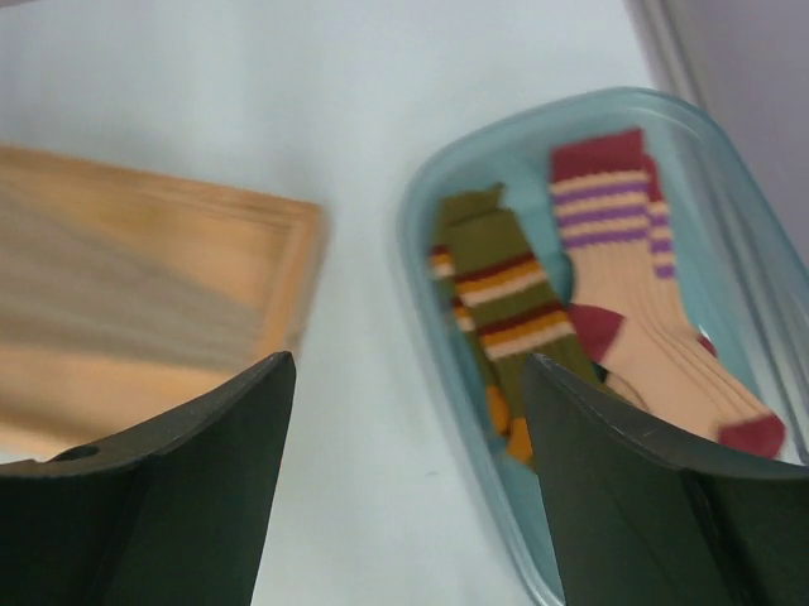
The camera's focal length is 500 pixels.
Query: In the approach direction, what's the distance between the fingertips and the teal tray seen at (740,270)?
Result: 0.195 metres.
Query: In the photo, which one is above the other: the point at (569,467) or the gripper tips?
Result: In the photo, the gripper tips are above the point at (569,467).
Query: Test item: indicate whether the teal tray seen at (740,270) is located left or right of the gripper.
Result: Going by the photo, right.
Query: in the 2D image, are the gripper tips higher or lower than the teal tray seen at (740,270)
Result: In the 2D image, the gripper tips appear lower than the teal tray seen at (740,270).
